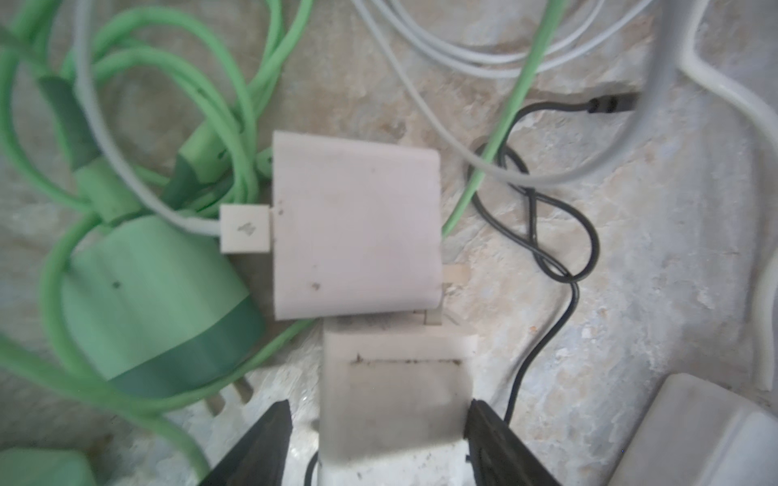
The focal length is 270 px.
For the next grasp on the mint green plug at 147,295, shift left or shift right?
Left.
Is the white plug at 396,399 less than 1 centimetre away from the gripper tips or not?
No.
